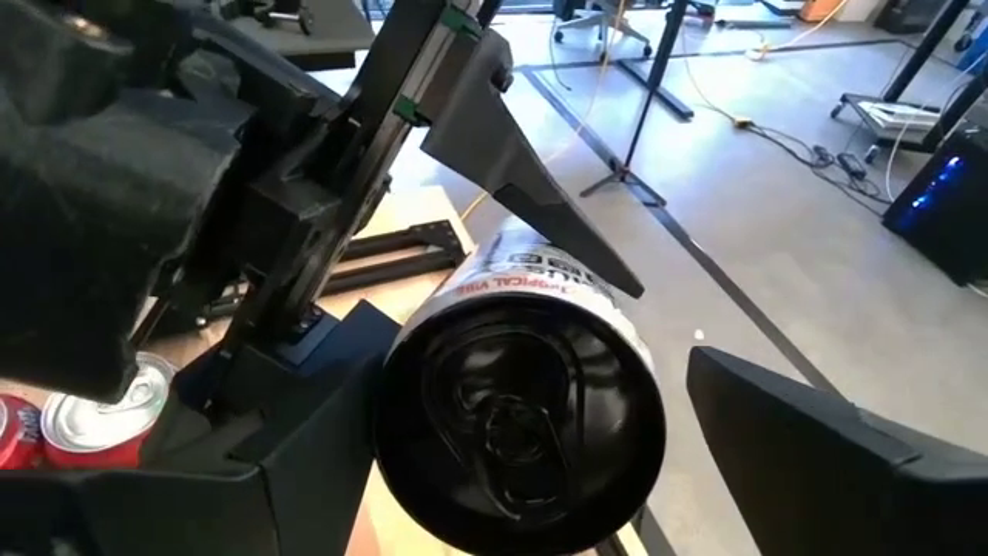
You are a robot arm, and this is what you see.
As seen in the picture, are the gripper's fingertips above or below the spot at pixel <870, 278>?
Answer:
below
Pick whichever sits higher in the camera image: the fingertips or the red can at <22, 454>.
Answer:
the fingertips
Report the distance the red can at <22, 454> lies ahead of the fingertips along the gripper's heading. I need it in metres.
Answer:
0.090 m
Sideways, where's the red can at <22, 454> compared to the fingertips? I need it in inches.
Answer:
left by 9.2 in
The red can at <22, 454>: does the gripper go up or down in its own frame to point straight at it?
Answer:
down
